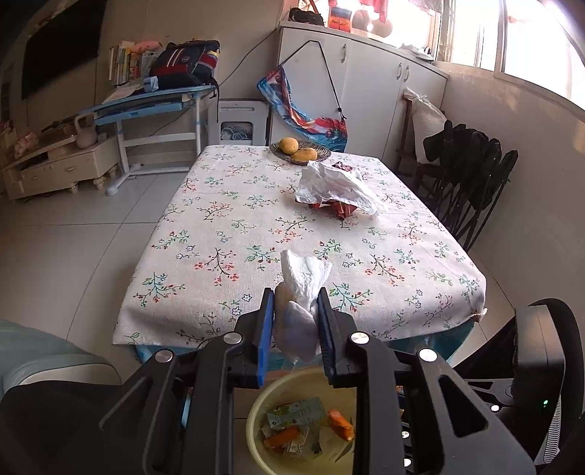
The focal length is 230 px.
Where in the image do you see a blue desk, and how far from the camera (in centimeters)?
(145, 105), 83.7 centimeters

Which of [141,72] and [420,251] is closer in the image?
[420,251]

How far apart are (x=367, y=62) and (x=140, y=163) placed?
1.726 meters

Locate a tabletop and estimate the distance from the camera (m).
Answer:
(234,233), 0.292 m

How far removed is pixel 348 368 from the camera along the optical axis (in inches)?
2.65

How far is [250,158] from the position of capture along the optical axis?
1.651 ft

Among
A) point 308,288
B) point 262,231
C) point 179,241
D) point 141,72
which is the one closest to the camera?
point 308,288

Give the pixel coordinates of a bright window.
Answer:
(521, 38)

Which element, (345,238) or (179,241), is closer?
(179,241)

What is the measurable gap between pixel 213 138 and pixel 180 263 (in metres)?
1.225

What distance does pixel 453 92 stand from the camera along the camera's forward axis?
103.5cm

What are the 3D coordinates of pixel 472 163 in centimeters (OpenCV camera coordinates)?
(83.7, -34.2, 77.0)

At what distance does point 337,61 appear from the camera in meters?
1.006

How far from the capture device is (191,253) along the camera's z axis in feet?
0.821

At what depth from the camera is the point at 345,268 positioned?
10.47 inches

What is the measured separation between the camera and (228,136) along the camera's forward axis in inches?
49.14

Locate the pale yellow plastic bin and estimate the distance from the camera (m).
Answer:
[255, 414], 0.250 m

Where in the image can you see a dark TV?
(61, 45)

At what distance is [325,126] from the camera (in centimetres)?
122.4

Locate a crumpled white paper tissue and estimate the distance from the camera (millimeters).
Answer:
(302, 289), 109 millimeters

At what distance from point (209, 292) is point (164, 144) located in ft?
5.210

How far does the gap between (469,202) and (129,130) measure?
223.5 centimetres

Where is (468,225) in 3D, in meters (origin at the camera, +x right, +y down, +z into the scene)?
(0.949, -0.065, 0.961)
